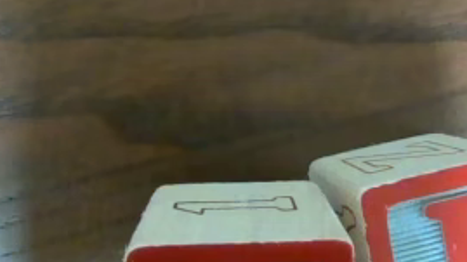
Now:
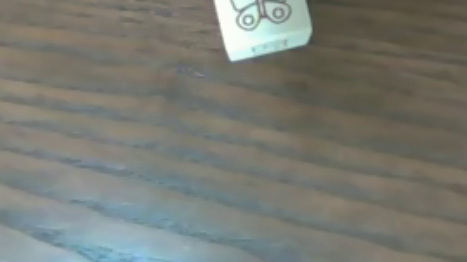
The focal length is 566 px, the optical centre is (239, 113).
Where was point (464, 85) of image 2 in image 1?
out of view
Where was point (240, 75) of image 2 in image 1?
out of view
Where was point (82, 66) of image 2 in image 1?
out of view
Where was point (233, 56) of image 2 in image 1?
out of view
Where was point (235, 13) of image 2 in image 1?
out of view
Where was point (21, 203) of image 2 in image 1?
out of view
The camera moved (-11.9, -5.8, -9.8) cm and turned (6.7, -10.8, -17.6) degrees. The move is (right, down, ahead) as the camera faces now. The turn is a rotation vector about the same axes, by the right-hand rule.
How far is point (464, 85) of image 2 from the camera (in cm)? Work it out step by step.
Match in image 1: out of view, so can't triangulate
Estimated depth ≈ 21.7 cm
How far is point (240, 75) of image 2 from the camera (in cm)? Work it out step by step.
Match in image 1: out of view, so can't triangulate
Estimated depth ≈ 22.1 cm
